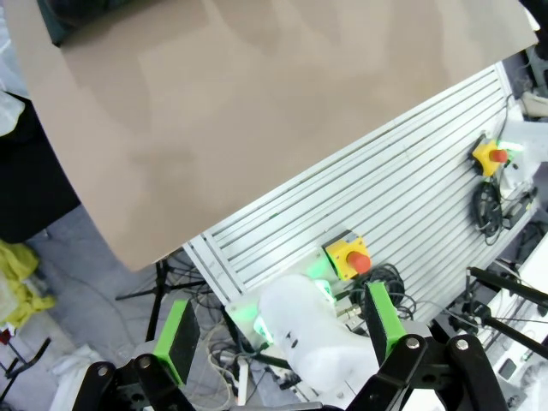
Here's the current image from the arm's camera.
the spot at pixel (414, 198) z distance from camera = 71 cm
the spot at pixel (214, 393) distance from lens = 153 cm
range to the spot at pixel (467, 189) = 76 cm
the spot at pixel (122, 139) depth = 39 cm
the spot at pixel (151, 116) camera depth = 40 cm
